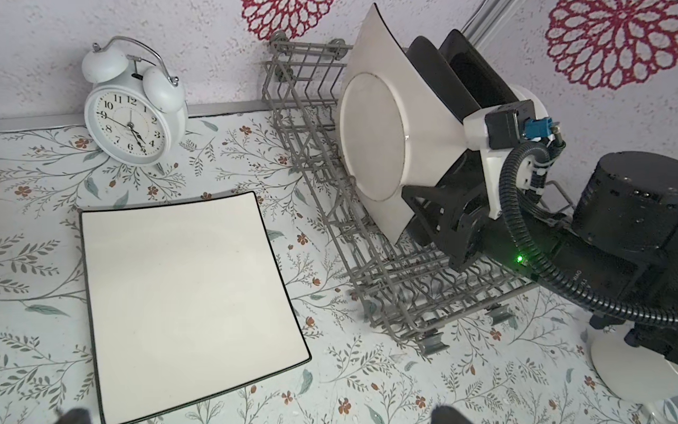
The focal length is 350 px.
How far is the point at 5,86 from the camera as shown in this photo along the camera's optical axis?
37.0cm

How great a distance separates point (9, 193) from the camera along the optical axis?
1.094 feet

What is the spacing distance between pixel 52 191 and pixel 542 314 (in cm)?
73.6

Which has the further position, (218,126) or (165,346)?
(218,126)

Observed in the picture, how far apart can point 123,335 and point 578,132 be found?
0.819m

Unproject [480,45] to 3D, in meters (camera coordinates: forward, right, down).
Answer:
(0.846, 0.286, -0.330)

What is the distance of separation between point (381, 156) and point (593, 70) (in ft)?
1.590

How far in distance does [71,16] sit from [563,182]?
86.1 cm

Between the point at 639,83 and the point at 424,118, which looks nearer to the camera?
the point at 424,118

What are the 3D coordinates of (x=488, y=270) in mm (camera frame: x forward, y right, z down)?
(641, 233, 92)

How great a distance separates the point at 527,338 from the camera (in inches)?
23.73

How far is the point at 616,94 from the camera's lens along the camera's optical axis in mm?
716

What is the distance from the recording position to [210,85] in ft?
1.838

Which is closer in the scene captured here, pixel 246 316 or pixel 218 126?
pixel 246 316

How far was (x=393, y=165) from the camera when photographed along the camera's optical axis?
1.521 feet

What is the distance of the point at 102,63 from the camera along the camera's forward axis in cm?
33.0

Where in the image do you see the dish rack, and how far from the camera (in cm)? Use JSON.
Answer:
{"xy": [404, 289], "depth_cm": 53.2}

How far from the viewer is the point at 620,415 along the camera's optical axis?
0.608m

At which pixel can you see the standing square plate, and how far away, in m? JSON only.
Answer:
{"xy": [387, 141], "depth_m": 0.460}
